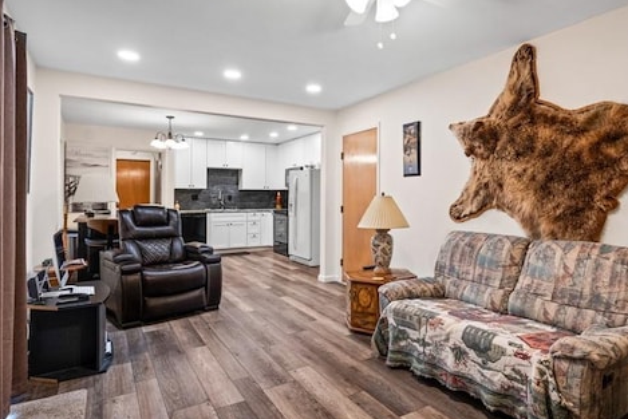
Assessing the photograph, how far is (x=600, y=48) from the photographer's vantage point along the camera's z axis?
7.40 ft

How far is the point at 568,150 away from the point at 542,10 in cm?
95

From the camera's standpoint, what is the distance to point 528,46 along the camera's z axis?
2667 millimetres

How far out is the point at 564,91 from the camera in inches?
97.3

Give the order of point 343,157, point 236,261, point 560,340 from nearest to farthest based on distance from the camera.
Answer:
point 560,340 < point 343,157 < point 236,261

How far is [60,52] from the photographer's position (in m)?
3.35

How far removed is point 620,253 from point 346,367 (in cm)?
192

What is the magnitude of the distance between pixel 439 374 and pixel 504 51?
255 cm

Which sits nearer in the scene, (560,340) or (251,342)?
(560,340)

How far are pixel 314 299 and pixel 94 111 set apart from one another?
163 inches

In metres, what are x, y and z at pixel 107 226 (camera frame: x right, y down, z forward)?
(-2.58, 0.22, 5.08)

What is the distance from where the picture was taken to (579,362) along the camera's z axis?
154 centimetres

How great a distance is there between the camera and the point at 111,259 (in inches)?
151

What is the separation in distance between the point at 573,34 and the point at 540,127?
2.19ft

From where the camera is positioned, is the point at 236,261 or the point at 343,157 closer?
the point at 343,157

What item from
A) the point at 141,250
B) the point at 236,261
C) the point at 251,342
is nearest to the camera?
the point at 251,342

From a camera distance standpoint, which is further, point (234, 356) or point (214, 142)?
point (214, 142)

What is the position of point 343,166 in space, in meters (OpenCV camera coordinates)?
(0.44, -0.60, 5.13)

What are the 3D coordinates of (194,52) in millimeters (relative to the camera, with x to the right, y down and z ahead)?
(-967, -1307, 3217)

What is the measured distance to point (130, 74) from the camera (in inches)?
152

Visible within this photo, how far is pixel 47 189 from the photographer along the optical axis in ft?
12.3

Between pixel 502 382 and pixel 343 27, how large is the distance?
248cm

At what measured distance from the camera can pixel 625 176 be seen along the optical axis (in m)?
2.12
